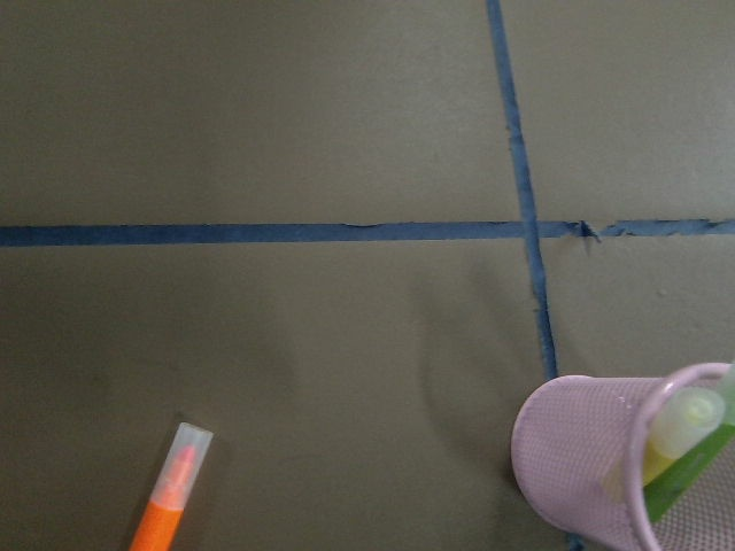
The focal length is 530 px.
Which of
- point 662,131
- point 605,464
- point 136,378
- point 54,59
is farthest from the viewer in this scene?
point 662,131

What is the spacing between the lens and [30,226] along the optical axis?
0.257 meters

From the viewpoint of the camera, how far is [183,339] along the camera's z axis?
0.857ft

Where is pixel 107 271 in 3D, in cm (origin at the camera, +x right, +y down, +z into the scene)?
(-12.7, -0.3, 26.1)

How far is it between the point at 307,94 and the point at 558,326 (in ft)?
0.636

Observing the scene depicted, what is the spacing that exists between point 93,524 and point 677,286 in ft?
1.116

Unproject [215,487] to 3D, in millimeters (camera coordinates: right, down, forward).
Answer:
(-72, 98, 251)

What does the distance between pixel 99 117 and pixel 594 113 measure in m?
0.290

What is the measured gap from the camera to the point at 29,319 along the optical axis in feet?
0.818

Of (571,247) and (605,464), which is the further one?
(571,247)

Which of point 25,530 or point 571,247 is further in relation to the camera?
point 571,247

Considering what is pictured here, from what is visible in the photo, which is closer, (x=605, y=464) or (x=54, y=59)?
(x=605, y=464)

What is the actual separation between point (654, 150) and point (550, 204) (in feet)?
0.287

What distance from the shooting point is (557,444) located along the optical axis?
0.255 m

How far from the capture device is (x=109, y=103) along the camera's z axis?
27.8 centimetres

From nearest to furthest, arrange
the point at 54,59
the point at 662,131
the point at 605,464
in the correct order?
the point at 605,464
the point at 54,59
the point at 662,131

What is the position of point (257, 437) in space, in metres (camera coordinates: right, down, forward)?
(-0.053, 0.077, 0.259)

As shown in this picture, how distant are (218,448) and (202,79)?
0.194 m

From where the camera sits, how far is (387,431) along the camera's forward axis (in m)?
0.272

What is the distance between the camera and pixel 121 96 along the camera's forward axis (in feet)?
0.917

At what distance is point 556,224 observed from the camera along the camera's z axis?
0.317m

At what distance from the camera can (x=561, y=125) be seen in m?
0.332

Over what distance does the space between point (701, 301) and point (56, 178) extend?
0.370 meters
